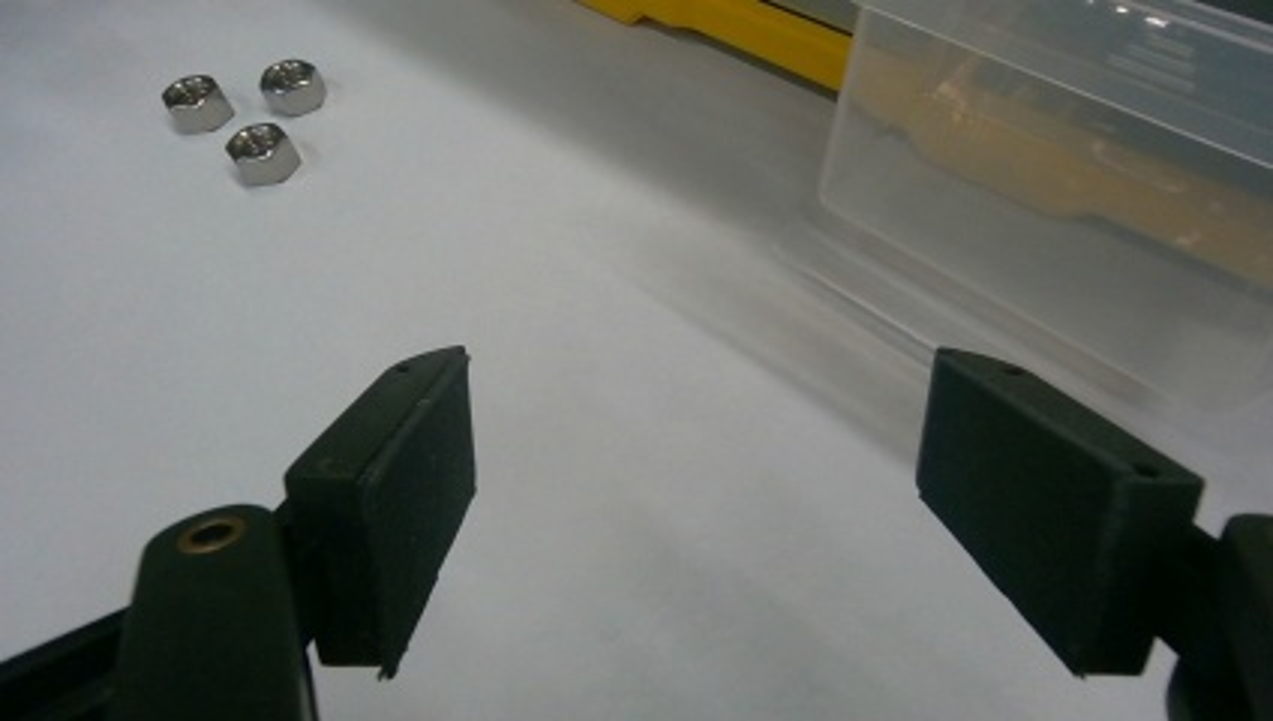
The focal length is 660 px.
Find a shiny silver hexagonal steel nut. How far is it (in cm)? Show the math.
Position in the image: (196, 100)
Endpoints: (173, 116), (221, 92)
Span in the image = sqrt((221 - 173)^2 + (116 - 92)^2) = 54 px
Physical span ≈ 2.0 cm
Depth = focal length * physical span / span in the image = 660 * 2.0 / 54 = 24.4 cm
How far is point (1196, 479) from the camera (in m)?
0.07
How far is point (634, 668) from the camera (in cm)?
14.9
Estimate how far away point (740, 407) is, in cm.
18.5
